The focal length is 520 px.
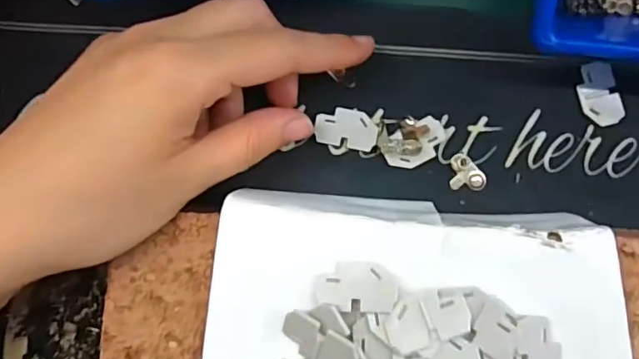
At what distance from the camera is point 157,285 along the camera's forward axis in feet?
0.596

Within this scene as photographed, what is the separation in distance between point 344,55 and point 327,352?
0.104 m

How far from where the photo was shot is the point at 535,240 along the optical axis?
0.547ft

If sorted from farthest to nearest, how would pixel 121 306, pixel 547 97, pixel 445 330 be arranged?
pixel 547 97 > pixel 121 306 > pixel 445 330

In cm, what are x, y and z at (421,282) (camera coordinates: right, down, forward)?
(3.3, 3.3, 16.9)

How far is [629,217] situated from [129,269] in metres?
0.193

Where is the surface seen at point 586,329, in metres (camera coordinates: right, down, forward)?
(0.085, 0.047, 0.166)

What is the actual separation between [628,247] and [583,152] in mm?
55

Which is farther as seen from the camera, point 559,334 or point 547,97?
point 547,97

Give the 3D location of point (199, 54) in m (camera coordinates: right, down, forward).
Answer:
(-0.037, -0.039, 0.161)

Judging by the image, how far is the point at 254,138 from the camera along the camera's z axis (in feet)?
0.620

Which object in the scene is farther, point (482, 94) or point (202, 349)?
point (482, 94)

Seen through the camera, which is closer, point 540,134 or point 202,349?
point 202,349

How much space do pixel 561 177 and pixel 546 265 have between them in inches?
2.36

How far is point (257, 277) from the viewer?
17.6 cm

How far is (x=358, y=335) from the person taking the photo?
169 millimetres

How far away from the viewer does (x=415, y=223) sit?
17.3cm

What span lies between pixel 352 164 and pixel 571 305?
96 millimetres

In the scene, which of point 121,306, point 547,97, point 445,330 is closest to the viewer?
point 445,330

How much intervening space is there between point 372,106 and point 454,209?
0.054 meters

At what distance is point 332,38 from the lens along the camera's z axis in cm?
19.2

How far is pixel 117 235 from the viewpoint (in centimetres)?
16.9

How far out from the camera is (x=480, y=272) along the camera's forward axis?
16.9 centimetres
